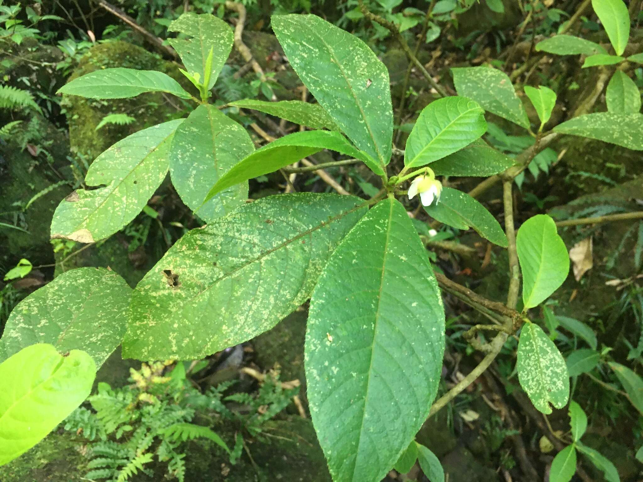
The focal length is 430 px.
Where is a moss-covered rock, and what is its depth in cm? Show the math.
Position in the image: (129, 106)
Edges: (70, 139), (169, 61)
Apparent size = √((169 - 70)² + (139 - 61)²) = 126 px
True size ≈ 28.3 cm
Distance from the camera = focal length · true size / apparent size = 430 · 28.3 / 126 = 96.6 cm
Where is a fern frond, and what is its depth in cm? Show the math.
Position in the image: (116, 120)
Edges: (96, 126), (135, 119)
Apparent size = √((135 - 96)² + (126 - 119)²) = 40 px
True size ≈ 8.5 cm
Distance from the camera = focal length · true size / apparent size = 430 · 8.5 / 40 = 91.4 cm
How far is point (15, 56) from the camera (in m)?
1.14
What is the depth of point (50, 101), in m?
1.15
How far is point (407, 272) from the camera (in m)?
0.37
